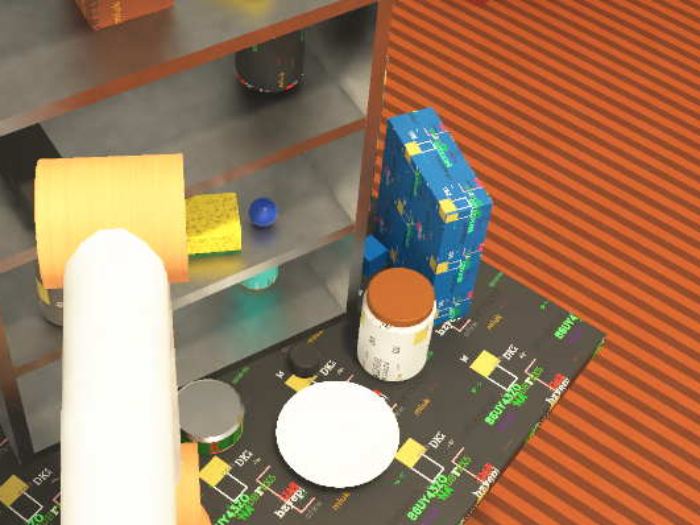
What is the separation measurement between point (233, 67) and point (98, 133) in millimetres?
166

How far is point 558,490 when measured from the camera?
2404 millimetres

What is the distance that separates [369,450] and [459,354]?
0.594 feet

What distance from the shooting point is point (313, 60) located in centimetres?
138.3

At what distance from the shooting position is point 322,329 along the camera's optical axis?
1597mm

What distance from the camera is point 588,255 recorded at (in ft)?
9.065

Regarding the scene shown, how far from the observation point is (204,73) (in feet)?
4.460

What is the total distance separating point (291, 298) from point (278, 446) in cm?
21.1

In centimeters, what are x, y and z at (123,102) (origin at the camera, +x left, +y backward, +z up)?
(23.1, -132.5, 16.4)

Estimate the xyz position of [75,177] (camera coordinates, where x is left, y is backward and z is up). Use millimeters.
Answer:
(203, -959, 63)

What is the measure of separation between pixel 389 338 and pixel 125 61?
50.8cm

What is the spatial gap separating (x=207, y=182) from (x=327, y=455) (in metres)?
0.385

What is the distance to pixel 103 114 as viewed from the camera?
1313 millimetres

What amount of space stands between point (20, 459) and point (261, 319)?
33.1 centimetres

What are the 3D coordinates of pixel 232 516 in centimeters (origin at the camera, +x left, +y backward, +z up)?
(13.0, -143.4, -28.1)

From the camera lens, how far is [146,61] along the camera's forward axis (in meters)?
1.121

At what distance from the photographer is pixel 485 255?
274.4cm

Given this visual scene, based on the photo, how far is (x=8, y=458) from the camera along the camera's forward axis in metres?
1.460
